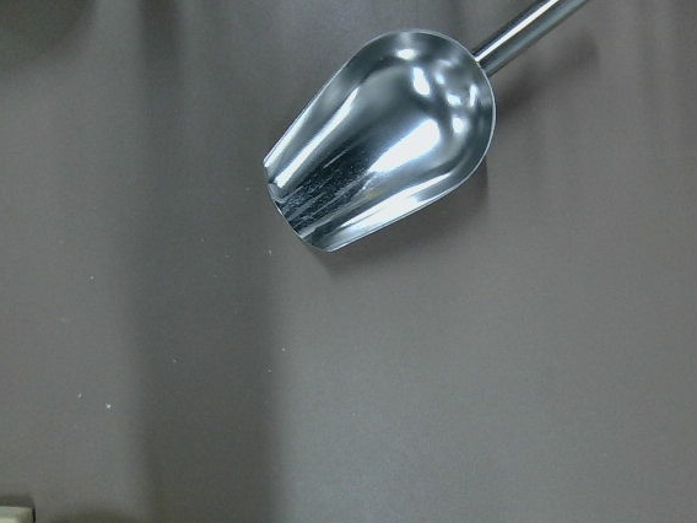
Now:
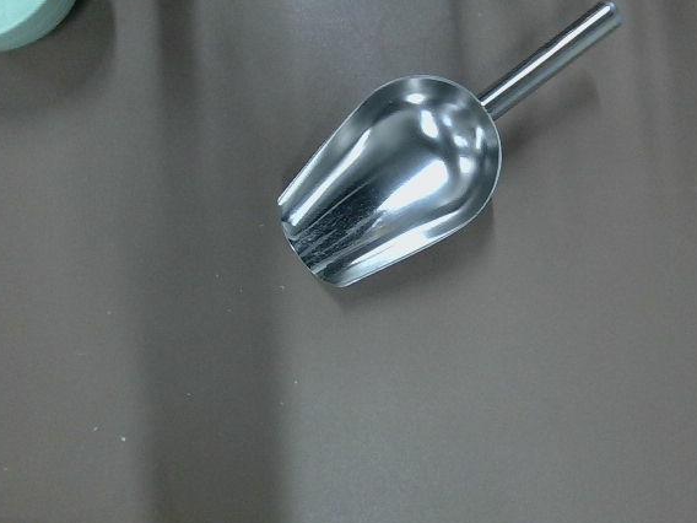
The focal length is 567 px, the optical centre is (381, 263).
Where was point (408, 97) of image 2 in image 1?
[398, 53]
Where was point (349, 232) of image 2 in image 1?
[337, 195]
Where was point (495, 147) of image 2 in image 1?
[489, 106]
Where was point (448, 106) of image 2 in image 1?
[441, 62]
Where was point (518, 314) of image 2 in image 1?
[512, 281]
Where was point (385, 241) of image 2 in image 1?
[375, 204]
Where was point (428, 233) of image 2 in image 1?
[420, 196]
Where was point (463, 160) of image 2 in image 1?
[456, 119]
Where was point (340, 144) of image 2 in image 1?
[328, 102]
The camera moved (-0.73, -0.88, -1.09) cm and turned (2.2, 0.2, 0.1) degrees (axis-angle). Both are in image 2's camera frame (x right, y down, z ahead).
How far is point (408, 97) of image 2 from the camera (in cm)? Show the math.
In image 1: (398, 53)
Lens distortion: small
With the camera's turn undone = (398, 53) rotated by (-2.2, -0.2, -0.1) degrees = (395, 77)
Parallax in y = 77 − 97 = -20 px
Pixels from centre = 77 − 263 = -186 px
Depth = (focal length × move down − pixels from centre × move ahead) ÷ parallax = (567 × (-0.88) − (-186) × (-1.09)) ÷ (-20) = (-498.96 − 202.74) ÷ (-20) = -701.7 ÷ (-20) = 35.1 cm
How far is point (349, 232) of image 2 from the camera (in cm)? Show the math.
In image 1: (337, 195)
Lens distortion: small
With the camera's turn undone = (337, 195) rotated by (-2.2, -0.2, -0.1) degrees = (335, 217)
Parallax in y = 217 − 232 = -15 px
Pixels from centre = 217 − 263 = -46 px
Depth = (focal length × move down − pixels from centre × move ahead) ÷ parallax = (567 × (-0.88) − (-46) × (-1.09)) ÷ (-15) = (-498.96 − 50.14) ÷ (-15) = -549.1 ÷ (-15) = 36.6 cm
